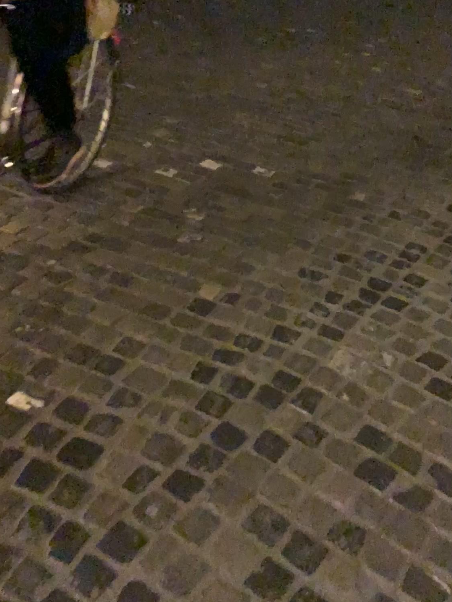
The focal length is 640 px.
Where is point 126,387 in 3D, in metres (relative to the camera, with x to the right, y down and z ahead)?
(-0.28, 0.24, 1.83)

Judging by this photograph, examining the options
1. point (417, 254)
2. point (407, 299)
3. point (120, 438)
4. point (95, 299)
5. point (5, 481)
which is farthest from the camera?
point (417, 254)

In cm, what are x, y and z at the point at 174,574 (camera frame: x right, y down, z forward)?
(-11, 58, 136)

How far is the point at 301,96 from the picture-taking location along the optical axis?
4.55 m

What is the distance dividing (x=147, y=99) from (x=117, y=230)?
6.08 feet

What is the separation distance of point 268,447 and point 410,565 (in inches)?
17.7

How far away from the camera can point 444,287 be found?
98.3 inches

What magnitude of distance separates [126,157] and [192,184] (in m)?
0.44

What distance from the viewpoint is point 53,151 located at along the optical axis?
9.85 feet

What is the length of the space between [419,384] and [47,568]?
1.19 m

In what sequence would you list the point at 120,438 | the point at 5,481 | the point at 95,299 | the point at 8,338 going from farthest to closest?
the point at 95,299 → the point at 8,338 → the point at 120,438 → the point at 5,481

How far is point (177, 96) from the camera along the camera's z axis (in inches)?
169

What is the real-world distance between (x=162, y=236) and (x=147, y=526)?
1.39 m

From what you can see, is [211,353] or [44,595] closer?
[44,595]

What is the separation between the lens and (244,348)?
6.71 ft

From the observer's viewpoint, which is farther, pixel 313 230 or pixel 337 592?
pixel 313 230

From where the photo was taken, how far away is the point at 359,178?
3365mm

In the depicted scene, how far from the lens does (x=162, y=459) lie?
162cm

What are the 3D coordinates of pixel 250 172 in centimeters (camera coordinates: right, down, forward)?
(13, -66, 328)

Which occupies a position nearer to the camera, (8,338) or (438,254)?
(8,338)

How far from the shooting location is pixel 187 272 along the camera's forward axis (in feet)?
7.86

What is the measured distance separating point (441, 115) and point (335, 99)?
0.75 m

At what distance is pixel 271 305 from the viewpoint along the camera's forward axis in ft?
7.43
